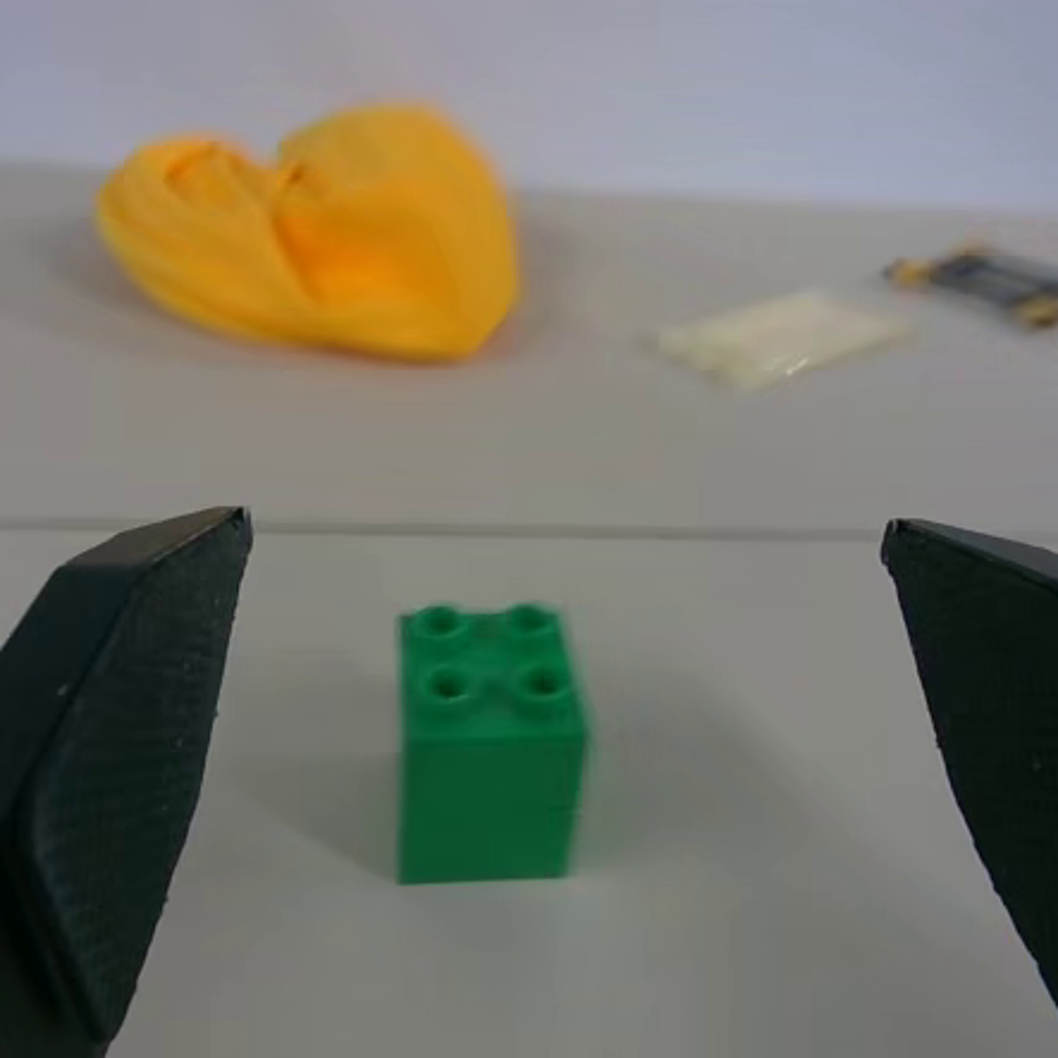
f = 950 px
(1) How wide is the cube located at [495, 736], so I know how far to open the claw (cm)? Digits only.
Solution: 3.0
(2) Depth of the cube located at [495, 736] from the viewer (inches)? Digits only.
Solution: 5.9
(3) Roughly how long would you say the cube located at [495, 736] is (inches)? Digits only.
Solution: 1.9
